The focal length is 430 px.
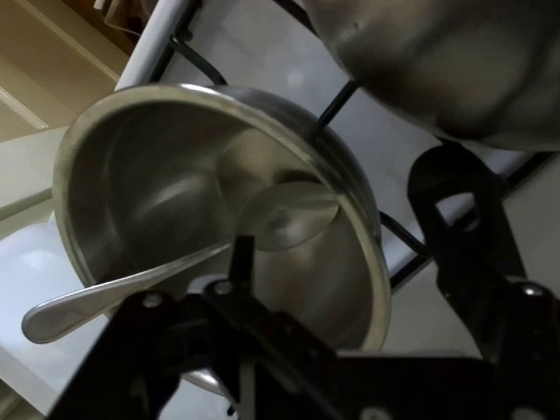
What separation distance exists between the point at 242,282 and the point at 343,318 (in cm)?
10.3

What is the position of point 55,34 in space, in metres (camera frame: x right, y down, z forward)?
(-0.576, -0.449, 1.081)

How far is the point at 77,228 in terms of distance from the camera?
228 mm

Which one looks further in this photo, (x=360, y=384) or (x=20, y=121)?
(x=20, y=121)

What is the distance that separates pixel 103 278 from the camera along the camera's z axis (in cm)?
23.8

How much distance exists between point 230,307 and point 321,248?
0.449 feet

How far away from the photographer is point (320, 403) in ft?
0.237

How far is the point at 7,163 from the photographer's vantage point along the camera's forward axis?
0.507 m

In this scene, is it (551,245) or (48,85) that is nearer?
(551,245)

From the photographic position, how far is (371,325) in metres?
0.181

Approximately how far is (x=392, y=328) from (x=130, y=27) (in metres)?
0.460

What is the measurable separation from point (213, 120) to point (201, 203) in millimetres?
61

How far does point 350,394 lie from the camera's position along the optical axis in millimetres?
74

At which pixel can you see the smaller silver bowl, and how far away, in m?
(158, 151), 0.246 m

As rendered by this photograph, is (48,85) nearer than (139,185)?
No

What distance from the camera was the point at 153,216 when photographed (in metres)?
0.264

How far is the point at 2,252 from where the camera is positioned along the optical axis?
32.3 cm

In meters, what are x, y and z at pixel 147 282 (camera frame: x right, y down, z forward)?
(-0.069, 0.038, 0.221)

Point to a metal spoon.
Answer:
(123, 289)
